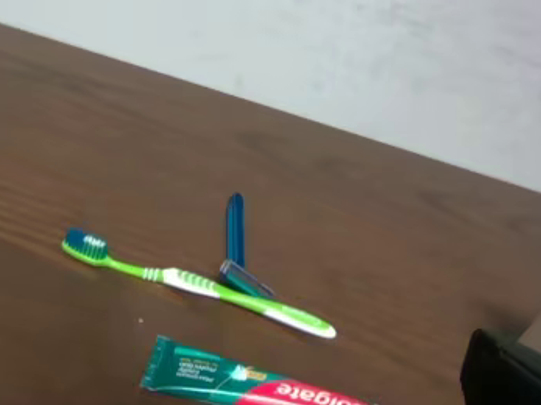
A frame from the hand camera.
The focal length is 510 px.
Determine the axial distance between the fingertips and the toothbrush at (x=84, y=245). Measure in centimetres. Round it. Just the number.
21
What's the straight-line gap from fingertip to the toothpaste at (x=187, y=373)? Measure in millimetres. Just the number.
187
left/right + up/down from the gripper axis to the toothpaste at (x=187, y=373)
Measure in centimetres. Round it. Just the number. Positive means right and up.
[-1, -14]
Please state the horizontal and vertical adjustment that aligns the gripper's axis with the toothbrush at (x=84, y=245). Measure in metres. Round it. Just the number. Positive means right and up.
[-0.08, -0.11]
